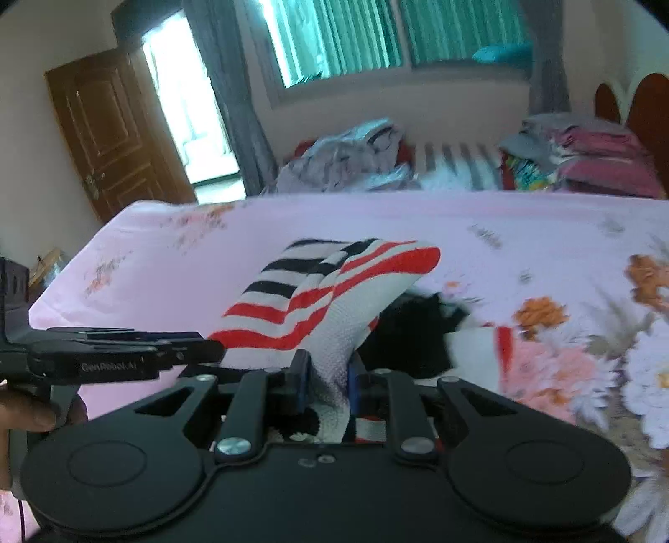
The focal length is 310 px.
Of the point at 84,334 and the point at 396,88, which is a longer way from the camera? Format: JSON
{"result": "point at 396,88"}
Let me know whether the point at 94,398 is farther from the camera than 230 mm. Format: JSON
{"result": true}
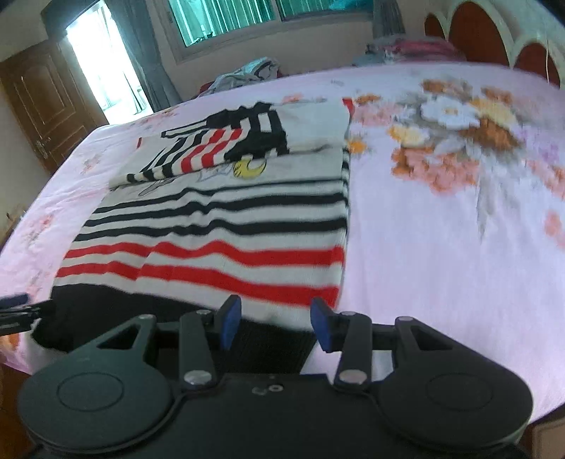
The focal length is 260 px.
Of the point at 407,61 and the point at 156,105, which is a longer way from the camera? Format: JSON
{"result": "point at 156,105"}
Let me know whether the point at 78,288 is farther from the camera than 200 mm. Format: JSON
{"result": true}
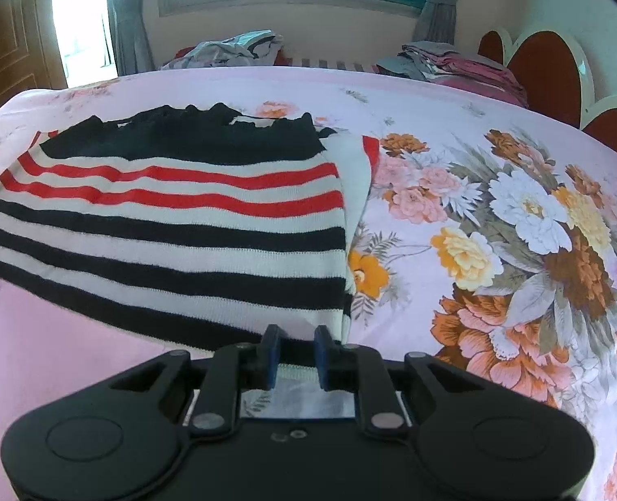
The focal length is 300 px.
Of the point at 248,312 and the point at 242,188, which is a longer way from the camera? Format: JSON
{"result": "point at 242,188"}
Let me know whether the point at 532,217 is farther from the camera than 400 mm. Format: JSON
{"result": false}
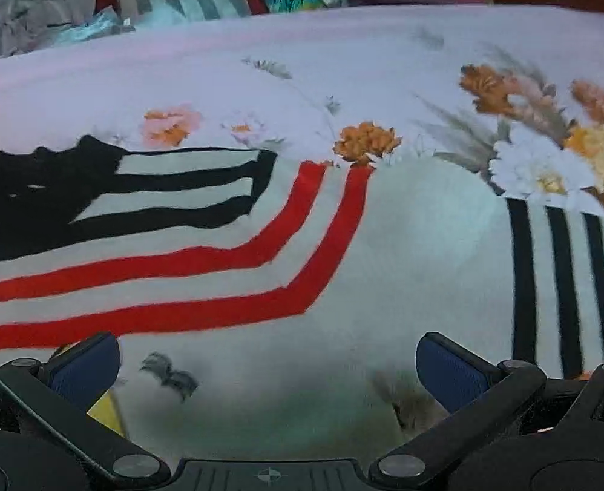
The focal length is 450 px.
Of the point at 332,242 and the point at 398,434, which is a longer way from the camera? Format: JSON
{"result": "point at 332,242"}
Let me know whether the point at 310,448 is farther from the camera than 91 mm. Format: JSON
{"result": true}
